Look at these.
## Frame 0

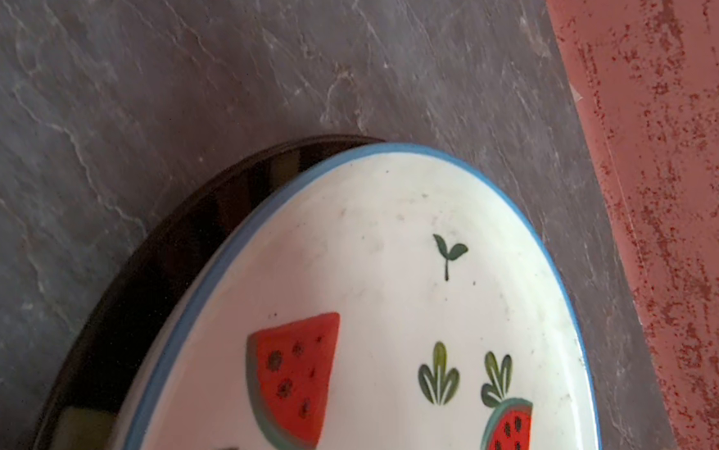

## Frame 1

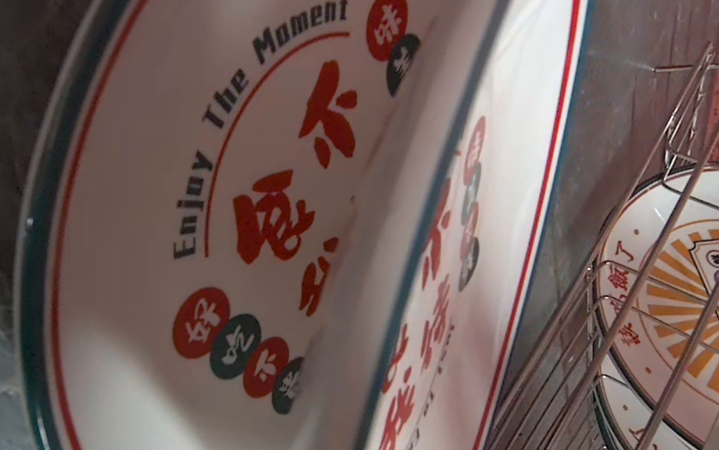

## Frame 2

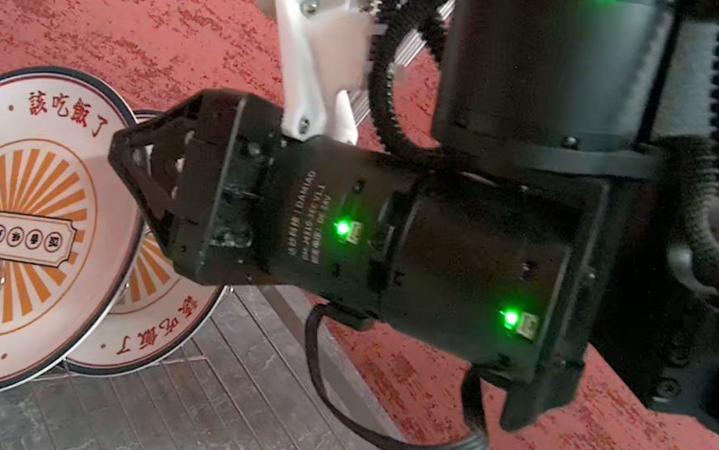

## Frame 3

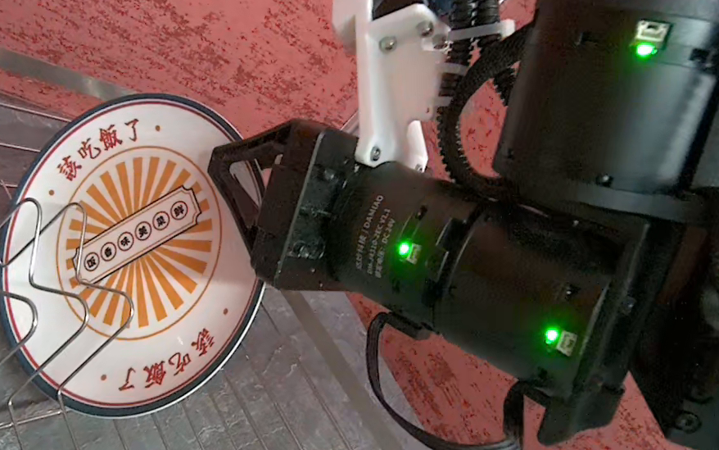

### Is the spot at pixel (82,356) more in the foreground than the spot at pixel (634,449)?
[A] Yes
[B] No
A

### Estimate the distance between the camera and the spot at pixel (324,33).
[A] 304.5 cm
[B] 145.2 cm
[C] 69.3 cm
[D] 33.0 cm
C

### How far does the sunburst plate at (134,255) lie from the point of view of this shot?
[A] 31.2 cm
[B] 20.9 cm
A

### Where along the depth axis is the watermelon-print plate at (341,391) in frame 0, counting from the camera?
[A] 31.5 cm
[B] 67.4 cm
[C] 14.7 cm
C

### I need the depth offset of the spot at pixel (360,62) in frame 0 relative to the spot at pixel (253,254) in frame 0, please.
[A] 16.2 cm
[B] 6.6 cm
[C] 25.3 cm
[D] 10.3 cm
D

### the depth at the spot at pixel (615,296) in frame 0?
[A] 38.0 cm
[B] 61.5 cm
A

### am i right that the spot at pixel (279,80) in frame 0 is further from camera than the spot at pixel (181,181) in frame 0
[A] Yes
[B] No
A

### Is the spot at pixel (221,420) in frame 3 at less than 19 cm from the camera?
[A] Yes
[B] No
B

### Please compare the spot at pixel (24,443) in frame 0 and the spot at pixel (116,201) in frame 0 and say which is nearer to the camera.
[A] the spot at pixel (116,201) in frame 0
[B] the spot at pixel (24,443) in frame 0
B

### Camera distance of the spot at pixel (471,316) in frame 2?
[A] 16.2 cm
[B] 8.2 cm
A

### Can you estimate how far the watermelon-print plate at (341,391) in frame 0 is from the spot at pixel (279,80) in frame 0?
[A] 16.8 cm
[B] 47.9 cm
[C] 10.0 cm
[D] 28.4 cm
C

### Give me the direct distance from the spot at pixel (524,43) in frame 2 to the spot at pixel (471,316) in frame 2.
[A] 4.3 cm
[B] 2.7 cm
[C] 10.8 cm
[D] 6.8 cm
D

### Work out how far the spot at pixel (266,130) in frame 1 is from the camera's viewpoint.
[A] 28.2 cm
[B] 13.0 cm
B

